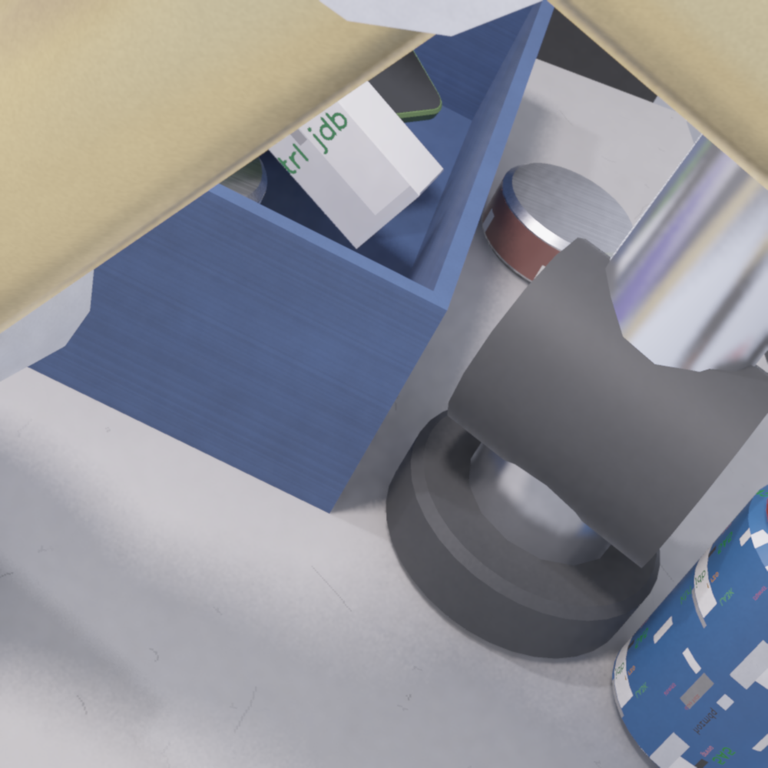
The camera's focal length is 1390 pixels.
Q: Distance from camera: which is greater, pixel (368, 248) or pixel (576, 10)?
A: pixel (368, 248)
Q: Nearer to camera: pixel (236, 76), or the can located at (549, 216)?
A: pixel (236, 76)
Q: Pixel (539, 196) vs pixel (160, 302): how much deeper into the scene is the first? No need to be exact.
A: 235 mm
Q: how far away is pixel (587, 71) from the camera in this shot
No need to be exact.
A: 1090 mm
